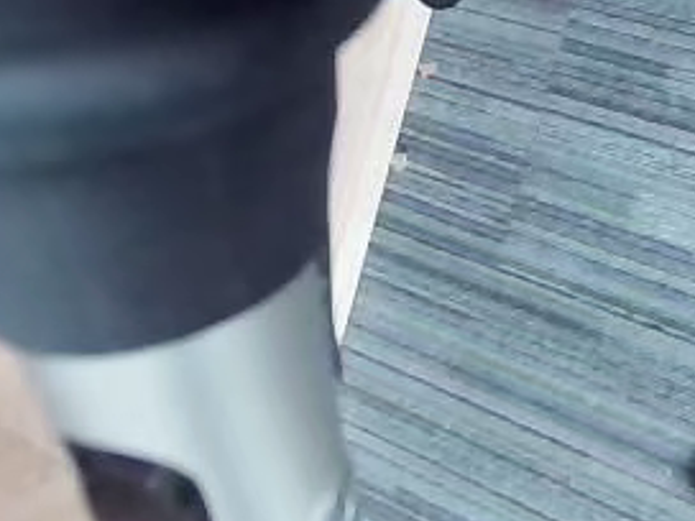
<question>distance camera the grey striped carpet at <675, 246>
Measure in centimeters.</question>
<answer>58.1 centimeters</answer>
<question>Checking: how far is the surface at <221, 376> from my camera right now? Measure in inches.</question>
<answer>2.7 inches</answer>
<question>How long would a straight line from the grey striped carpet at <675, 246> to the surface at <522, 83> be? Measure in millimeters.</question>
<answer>180 millimeters</answer>
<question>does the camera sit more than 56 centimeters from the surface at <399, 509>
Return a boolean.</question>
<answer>True</answer>
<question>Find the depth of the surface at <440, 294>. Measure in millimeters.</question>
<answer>683 millimeters</answer>
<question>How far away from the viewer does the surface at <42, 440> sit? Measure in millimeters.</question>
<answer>814 millimeters</answer>
